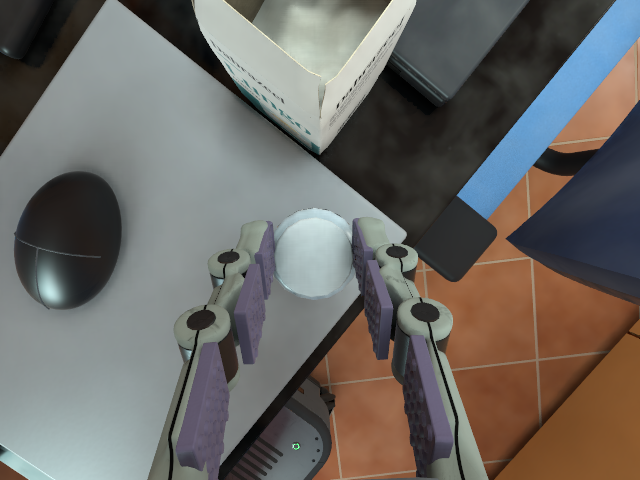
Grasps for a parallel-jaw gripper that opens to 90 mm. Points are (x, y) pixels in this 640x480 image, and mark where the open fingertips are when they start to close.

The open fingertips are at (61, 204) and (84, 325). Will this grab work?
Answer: No

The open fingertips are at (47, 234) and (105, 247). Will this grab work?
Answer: No

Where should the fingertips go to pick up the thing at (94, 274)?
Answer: [[11, 253], [134, 279]]

